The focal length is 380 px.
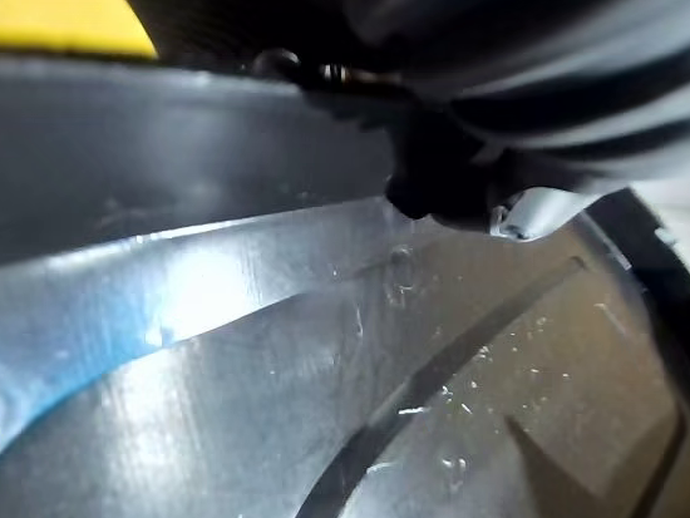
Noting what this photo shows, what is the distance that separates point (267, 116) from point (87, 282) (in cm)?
6.1

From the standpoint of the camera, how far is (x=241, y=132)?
10.5cm

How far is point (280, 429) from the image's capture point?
7.4 centimetres

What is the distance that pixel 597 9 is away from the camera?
53mm

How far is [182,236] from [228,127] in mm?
34

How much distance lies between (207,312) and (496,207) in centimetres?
7.8

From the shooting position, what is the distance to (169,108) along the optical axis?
0.085 meters

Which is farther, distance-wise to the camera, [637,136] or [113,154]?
[113,154]

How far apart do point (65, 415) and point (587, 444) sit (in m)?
0.162

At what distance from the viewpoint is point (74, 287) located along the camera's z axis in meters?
0.075

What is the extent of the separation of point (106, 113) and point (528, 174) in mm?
91

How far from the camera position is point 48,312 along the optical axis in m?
0.071

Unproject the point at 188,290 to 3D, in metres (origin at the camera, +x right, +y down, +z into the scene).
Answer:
(-0.032, 0.007, 0.080)

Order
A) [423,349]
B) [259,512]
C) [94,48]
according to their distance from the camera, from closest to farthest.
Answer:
1. [94,48]
2. [259,512]
3. [423,349]

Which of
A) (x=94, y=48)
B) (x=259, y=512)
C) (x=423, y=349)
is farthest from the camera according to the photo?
(x=423, y=349)

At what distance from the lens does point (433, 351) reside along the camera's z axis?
10.8cm

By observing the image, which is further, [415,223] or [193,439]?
[415,223]

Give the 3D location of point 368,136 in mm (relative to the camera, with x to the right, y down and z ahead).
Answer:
(8, -39, 122)

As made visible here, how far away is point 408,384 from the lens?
9.7 cm

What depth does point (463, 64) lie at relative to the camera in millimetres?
71

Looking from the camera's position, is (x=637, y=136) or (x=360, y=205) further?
(x=360, y=205)

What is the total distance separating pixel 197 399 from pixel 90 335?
2.3 centimetres

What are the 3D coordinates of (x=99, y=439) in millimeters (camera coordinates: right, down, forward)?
(-43, 32, 66)
